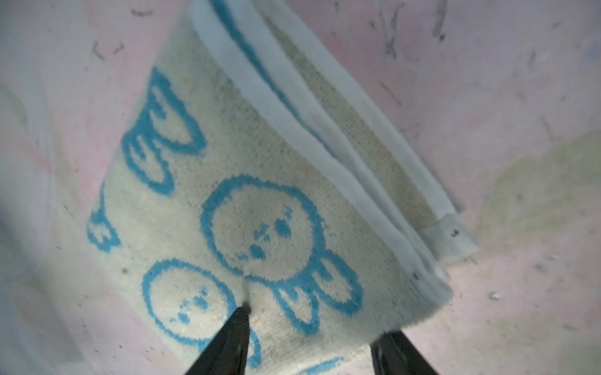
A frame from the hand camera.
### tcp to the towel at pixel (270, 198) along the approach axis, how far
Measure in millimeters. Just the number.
20

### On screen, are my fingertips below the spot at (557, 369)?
no

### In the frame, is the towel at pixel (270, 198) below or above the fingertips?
above

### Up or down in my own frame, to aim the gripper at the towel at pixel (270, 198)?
up

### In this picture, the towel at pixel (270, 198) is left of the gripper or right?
left

